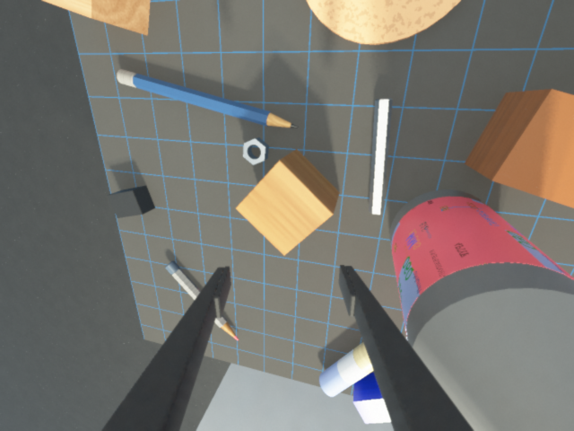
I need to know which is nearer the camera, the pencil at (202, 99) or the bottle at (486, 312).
the bottle
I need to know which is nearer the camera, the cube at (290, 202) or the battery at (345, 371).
the cube
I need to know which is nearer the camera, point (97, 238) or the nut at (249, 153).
the nut at (249, 153)
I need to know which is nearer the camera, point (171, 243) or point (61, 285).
point (171, 243)
